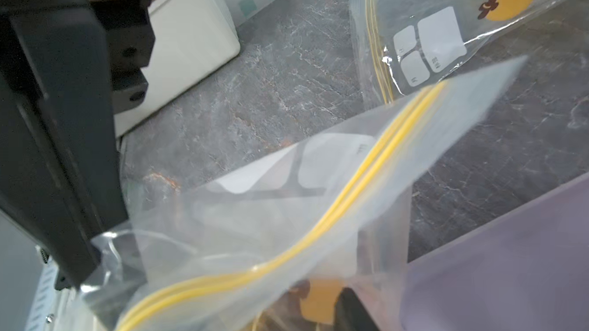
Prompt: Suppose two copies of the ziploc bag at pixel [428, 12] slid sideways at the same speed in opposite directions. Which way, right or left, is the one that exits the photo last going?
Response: left

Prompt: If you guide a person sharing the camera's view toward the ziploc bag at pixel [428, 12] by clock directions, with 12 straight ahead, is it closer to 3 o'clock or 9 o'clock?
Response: 3 o'clock

